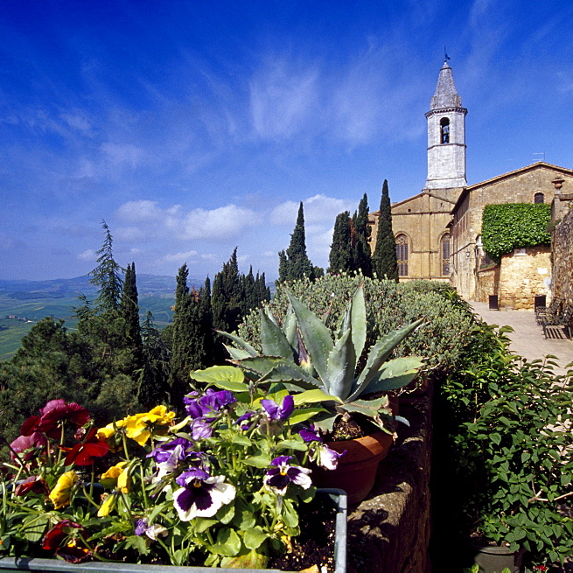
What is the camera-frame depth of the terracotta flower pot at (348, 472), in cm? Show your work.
Edges: (384, 432), (349, 503)
True size across the line of sight ≈ 28.8 cm
Size in the image = √((384 − 349)² + (503 − 432)²) = 79 px
Focal length ≈ 420 px
Depth = focal length × true size / size in the image = 420 × 28.8 / 79 = 153.1 cm
